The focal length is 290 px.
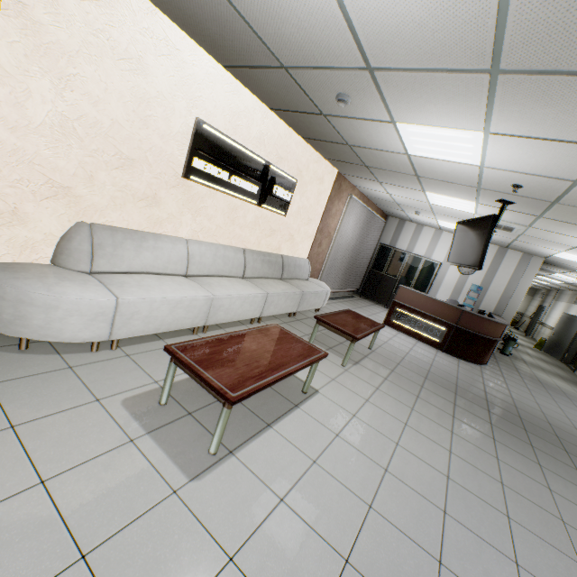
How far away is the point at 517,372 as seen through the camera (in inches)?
311

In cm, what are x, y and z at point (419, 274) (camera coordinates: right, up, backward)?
(462, 49, -1016)

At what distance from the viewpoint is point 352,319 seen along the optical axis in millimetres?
5203

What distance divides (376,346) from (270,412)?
3.71 meters

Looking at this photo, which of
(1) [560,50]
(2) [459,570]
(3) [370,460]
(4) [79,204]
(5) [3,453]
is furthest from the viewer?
(4) [79,204]

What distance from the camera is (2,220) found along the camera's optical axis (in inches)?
99.9

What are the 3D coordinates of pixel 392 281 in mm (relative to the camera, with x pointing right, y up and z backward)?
(3841, 249, -10641)

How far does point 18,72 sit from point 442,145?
4295 mm

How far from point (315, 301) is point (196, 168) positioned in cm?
372

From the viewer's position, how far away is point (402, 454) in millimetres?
2865

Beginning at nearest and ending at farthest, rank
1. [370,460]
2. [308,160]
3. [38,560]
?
[38,560]
[370,460]
[308,160]

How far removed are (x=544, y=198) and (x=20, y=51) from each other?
6.16 m

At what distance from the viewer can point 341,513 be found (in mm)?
2021

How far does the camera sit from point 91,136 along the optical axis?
282 cm

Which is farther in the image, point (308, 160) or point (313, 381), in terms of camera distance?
point (308, 160)

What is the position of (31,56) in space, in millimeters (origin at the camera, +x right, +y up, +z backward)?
(-2054, 1853, -2303)

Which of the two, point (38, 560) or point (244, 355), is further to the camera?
point (244, 355)

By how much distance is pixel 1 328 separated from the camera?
238 cm

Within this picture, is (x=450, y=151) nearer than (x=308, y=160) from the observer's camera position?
Yes

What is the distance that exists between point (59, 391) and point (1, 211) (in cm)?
167

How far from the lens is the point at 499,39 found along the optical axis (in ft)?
6.14

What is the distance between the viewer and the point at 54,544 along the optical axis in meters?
1.36

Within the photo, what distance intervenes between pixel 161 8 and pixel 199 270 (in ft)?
9.23
